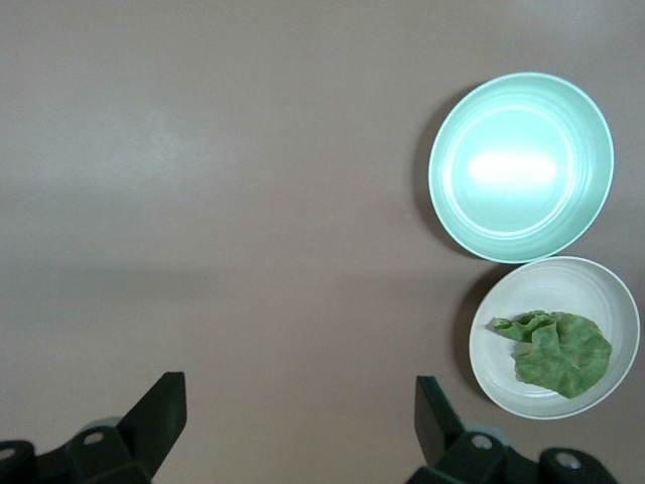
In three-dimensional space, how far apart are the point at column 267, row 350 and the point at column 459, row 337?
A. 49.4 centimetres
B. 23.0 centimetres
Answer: B
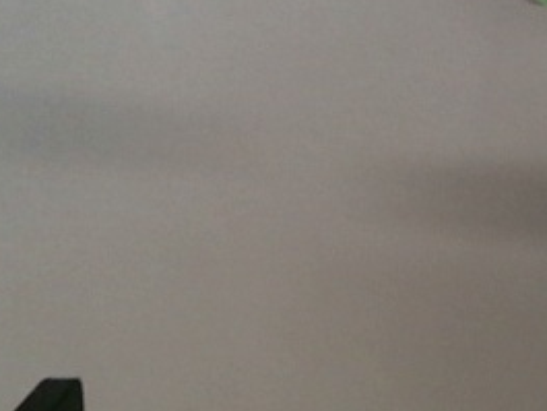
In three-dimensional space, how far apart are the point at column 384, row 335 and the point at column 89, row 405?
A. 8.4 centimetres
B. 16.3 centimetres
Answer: B
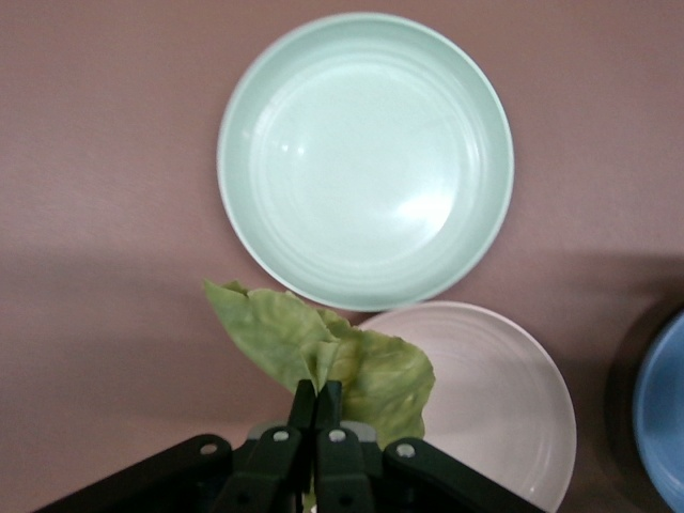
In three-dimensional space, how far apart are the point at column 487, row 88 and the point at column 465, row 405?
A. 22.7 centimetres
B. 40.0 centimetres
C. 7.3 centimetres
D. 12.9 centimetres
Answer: A
